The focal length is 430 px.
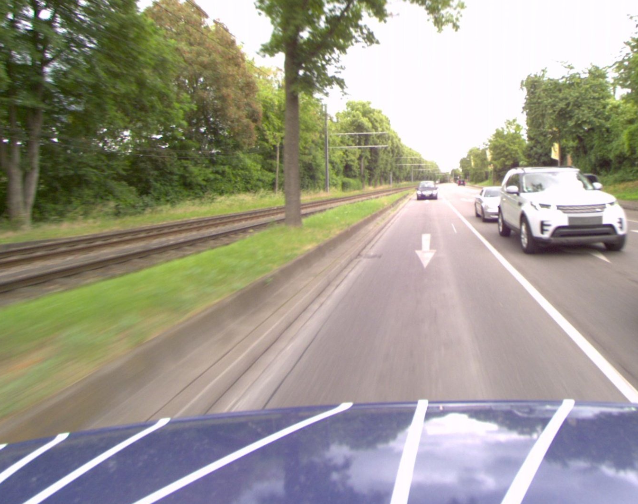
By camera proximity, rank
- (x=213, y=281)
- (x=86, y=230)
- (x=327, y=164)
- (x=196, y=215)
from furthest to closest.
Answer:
(x=327, y=164) → (x=196, y=215) → (x=86, y=230) → (x=213, y=281)

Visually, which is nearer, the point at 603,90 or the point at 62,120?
the point at 62,120

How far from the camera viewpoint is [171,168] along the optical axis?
27.6 metres

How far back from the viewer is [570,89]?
3291cm

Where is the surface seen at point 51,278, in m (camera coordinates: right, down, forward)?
(-5.03, 0.40, 10.23)

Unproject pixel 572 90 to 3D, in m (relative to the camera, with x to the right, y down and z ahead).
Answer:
(22.29, -13.99, 32.72)

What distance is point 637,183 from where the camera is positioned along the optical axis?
1045 inches

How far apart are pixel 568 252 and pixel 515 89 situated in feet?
121

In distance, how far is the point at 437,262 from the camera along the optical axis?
8724 millimetres

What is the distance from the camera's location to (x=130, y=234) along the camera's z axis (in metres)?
18.2

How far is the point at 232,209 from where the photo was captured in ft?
91.5

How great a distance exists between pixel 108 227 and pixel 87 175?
8.21ft

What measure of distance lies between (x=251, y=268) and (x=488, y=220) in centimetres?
1035

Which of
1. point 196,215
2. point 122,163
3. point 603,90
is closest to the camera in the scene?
point 122,163

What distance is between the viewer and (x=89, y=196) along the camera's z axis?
21822 mm

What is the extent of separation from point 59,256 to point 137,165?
14.6 meters

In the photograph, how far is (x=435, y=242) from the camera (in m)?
11.5

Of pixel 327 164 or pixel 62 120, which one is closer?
pixel 62 120

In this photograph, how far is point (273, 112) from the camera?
37596 mm

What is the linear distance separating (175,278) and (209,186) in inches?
961

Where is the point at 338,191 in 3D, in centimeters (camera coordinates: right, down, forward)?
(295, -784, 5687)

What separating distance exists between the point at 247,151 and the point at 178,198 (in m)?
10.9

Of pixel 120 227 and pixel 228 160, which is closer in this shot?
pixel 120 227
